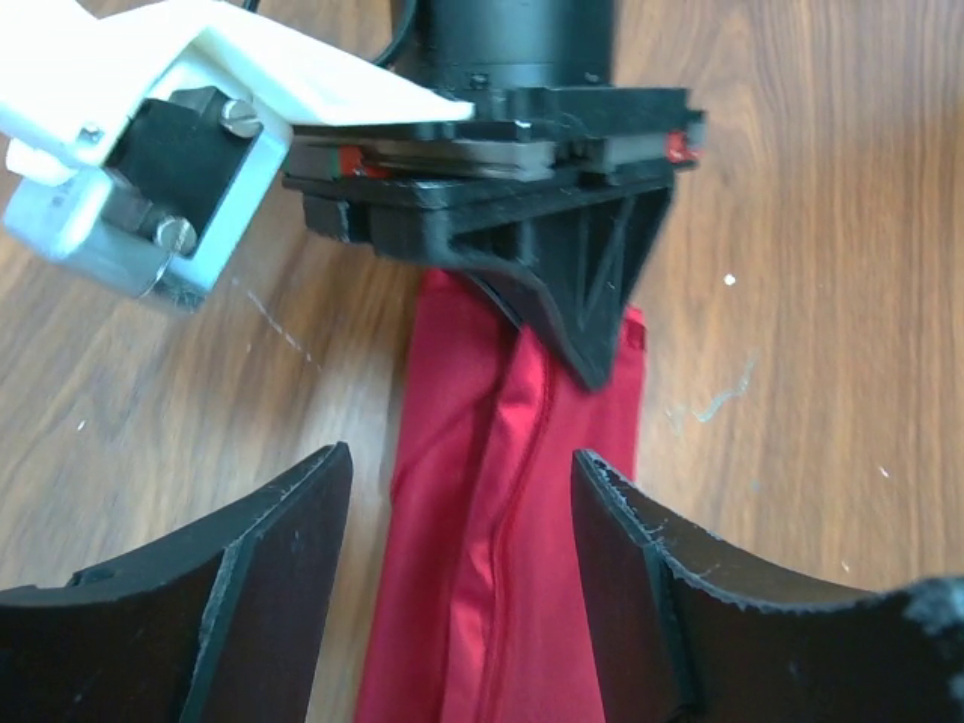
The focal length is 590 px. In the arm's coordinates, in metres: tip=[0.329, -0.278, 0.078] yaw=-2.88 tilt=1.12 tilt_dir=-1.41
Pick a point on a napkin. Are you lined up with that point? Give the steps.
Napkin: pixel (497, 603)
Spot straight below the gripper: (433, 479)
Gap right in the picture ≈ 0.021 m
Gap up in the picture ≈ -0.039 m
Picture right, in the arm's axes = (cos(yaw), sin(yaw)) = (cos(-2.88), sin(-2.88)) = (-0.966, -0.259)
Picture up, in the arm's axes = (-sin(yaw), cos(yaw)) = (0.259, -0.966)
Move = gap right * picture right + gap up * picture up = 0.021 * (-0.966, -0.259) + (-0.039) * (0.259, -0.966) = (-0.030, 0.032) m
Target = tip + move = (0.329, -0.278) + (-0.030, 0.032) = (0.299, -0.246) m
Distance to move = sqrt((-0.030)^2 + 0.032^2) = 0.044 m
Lined up (within 0.02 m)? 0.044 >= 0.02, so no
